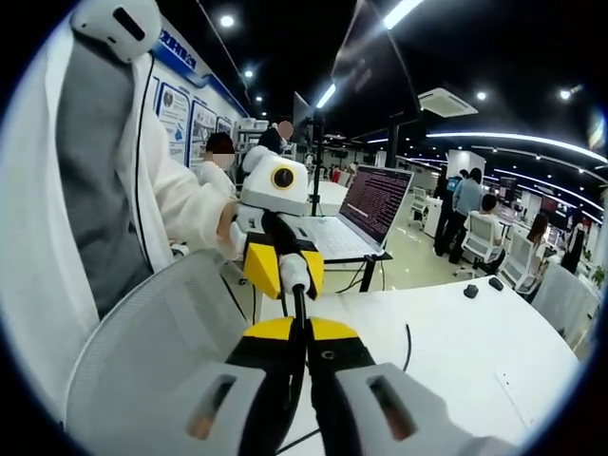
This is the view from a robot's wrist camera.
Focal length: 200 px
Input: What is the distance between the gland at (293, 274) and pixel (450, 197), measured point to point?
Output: About 356.8 cm.
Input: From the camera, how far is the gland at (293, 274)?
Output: It's roughly 13.5 cm from the lens.
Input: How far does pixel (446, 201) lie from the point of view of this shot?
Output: 280.0 cm.
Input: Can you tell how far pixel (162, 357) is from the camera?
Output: 16.8 cm from the camera.
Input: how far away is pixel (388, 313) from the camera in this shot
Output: 50.7 cm.
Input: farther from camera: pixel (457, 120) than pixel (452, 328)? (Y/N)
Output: Y.
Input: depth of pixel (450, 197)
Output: 265.8 cm or so.
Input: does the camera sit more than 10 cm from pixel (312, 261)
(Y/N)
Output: Y.
